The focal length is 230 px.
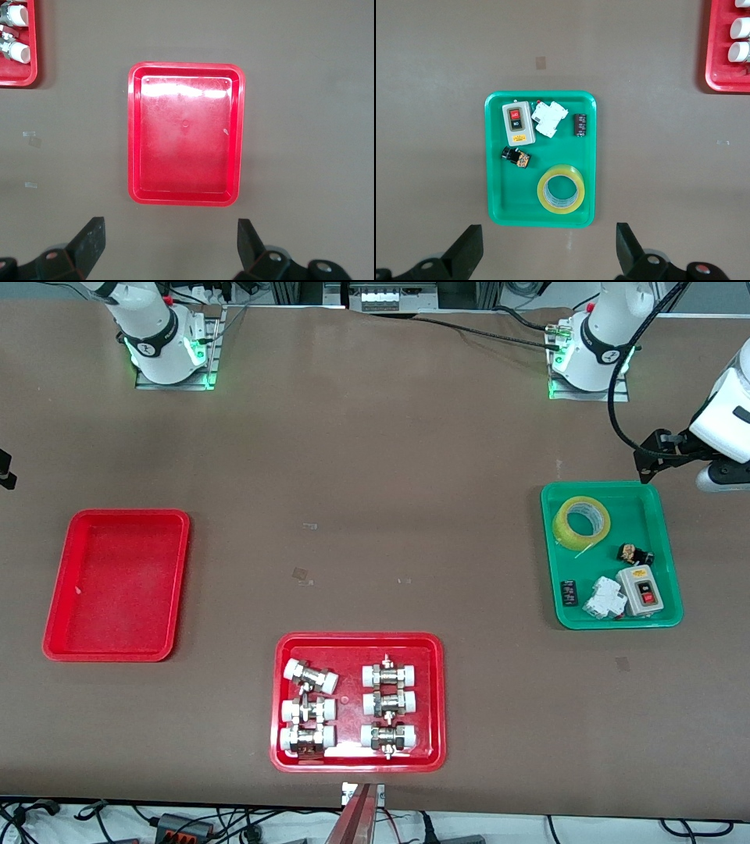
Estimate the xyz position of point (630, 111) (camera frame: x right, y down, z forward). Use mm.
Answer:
(157, -75, 542)

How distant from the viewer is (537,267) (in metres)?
0.606

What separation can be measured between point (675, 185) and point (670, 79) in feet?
0.841

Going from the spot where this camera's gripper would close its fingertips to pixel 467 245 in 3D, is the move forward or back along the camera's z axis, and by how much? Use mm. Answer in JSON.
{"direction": "back", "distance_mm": 37}

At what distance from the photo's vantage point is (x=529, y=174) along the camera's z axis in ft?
1.888

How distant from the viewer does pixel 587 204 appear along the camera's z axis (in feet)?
1.839

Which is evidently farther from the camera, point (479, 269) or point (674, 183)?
point (479, 269)

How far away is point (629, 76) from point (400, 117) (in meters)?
0.587

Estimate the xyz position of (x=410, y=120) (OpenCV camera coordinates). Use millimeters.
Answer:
(-398, -57, 580)

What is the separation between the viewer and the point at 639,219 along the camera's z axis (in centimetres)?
57.3

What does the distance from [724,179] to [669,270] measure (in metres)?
0.566

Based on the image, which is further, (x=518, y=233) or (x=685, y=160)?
(x=518, y=233)

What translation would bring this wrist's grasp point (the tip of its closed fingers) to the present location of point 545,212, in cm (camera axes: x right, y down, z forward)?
(-3.9, 11.8, 41.8)

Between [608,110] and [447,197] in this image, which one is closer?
[608,110]

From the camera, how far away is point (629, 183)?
563 mm

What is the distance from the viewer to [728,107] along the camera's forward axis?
0.527 meters

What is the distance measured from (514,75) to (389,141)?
378 mm

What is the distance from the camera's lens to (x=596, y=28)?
52.5 cm

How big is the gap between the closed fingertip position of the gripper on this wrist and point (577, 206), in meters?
0.374

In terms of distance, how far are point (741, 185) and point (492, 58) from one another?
68.0 centimetres

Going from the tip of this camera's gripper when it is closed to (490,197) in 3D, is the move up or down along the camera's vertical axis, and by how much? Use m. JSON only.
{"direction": "down", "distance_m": 0.072}

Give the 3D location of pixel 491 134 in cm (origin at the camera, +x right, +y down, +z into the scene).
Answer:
(-17.5, -1.8, 54.1)

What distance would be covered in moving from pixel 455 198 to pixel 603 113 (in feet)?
1.453

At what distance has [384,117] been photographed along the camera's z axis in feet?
1.914

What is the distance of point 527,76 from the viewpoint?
54.8 centimetres
